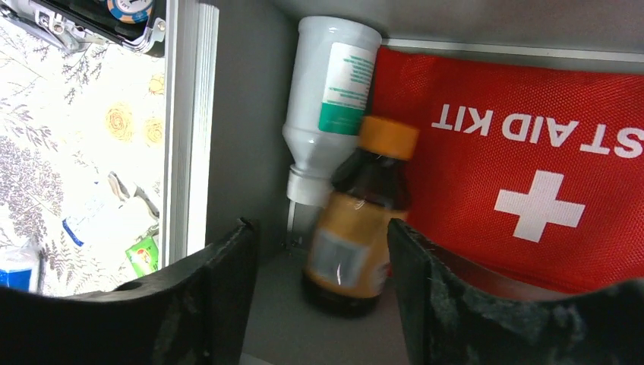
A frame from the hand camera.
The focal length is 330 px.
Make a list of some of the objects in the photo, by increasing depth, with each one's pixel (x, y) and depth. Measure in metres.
1. red first aid kit: [533, 176], 0.154 m
2. white plastic bottle: [335, 59], 0.166 m
3. black metal case: [71, 26], 0.254 m
4. green packet: [143, 256], 0.274 m

